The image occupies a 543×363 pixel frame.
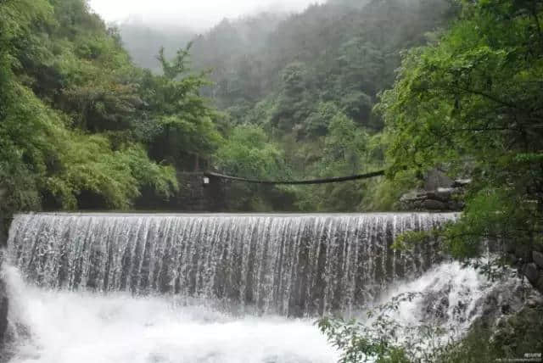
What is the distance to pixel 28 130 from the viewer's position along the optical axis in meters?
11.5

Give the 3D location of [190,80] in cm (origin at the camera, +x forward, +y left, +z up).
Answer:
(2009, 315, 390)

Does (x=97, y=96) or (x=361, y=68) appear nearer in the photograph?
(x=97, y=96)

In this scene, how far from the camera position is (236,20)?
257 feet

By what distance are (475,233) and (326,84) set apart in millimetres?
32215

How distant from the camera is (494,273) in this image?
4.52m

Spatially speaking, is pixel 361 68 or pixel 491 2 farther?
pixel 361 68

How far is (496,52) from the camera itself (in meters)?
3.23

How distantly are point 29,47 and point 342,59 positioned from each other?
24544 mm

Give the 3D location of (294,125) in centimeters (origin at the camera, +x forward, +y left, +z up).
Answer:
(3391, -153, 364)

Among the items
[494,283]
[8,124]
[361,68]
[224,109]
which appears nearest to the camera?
[494,283]

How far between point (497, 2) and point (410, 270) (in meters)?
6.96

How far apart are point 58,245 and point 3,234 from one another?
43.1 inches

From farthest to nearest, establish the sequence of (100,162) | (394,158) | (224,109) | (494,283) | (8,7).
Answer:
(224,109) → (100,162) → (8,7) → (494,283) → (394,158)

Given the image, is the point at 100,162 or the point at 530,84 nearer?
the point at 530,84

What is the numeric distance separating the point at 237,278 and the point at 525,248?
257 inches

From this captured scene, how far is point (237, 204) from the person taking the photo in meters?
21.4

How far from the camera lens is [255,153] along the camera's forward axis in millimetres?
23688

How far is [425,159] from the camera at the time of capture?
417 centimetres

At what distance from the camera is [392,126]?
1204 centimetres

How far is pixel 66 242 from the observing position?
1109 centimetres

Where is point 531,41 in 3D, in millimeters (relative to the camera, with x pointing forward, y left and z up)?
(3301, -1658, 896)

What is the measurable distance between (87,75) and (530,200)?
16.6m
